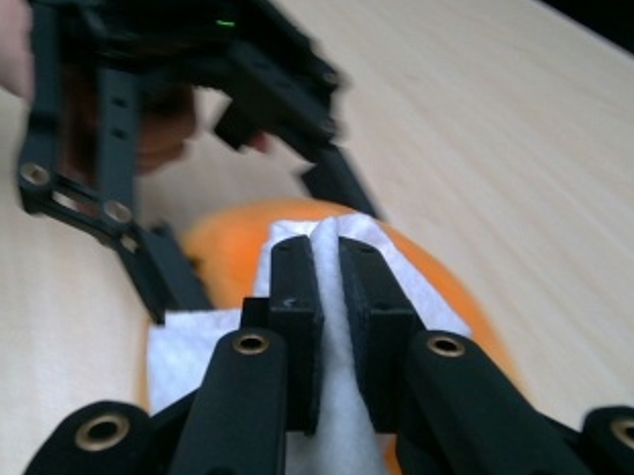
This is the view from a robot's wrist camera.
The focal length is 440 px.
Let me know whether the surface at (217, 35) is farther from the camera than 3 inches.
Yep
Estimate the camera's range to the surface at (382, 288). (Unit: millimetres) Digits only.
82
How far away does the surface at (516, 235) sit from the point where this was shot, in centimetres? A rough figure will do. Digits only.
29
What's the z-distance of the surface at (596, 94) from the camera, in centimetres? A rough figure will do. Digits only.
42
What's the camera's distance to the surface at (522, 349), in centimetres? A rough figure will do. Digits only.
24
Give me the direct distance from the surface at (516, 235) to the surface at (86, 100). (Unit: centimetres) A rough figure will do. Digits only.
25
